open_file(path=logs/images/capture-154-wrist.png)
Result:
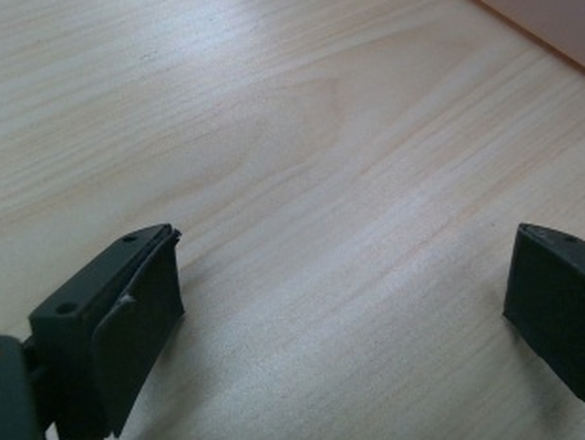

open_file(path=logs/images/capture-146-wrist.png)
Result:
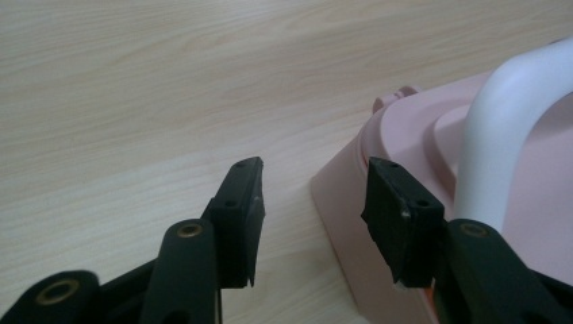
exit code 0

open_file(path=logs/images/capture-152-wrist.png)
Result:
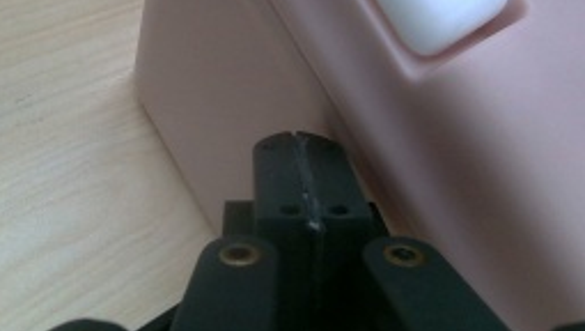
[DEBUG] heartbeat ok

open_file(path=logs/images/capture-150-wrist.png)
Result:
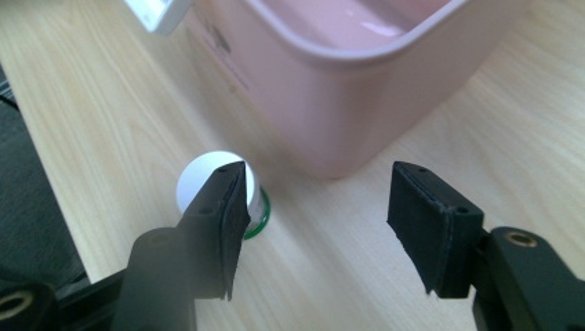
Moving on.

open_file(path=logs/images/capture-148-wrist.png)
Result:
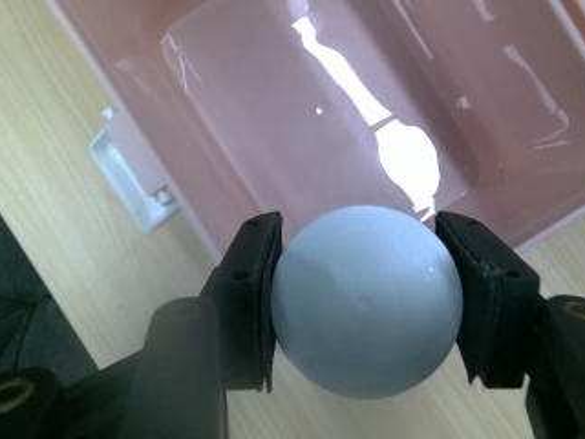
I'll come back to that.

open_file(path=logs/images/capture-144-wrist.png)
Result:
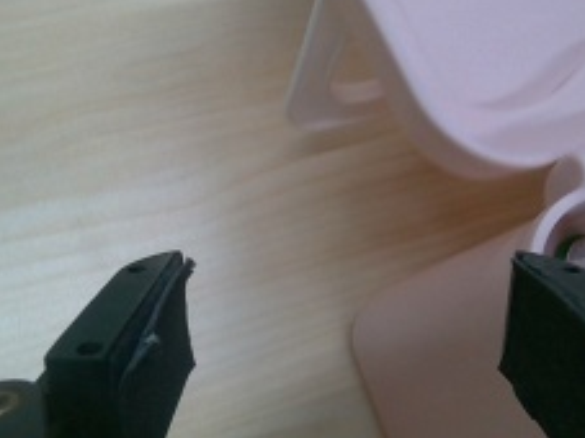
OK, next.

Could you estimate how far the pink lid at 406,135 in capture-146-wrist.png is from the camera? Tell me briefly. 151 millimetres, roughly.
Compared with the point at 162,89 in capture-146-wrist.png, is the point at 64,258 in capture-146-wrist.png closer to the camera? Yes
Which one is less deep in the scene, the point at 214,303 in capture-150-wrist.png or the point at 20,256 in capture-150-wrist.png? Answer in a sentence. I'd say the point at 214,303 in capture-150-wrist.png.
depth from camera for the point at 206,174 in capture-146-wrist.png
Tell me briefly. Maybe 267 millimetres.
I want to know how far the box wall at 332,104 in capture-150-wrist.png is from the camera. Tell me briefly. Somewhere near 112 millimetres.
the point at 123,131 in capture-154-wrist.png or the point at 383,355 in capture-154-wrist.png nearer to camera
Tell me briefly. the point at 383,355 in capture-154-wrist.png
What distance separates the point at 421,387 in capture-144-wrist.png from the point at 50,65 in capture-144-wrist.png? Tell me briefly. About 197 millimetres, straight-line.
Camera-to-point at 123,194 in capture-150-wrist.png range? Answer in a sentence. It's roughly 210 millimetres from the lens.
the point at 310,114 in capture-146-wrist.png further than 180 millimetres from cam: Yes
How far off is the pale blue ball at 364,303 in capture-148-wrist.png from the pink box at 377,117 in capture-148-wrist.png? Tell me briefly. About 208 millimetres.
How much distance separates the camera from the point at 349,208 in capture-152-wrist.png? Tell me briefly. Depth: 82 millimetres.
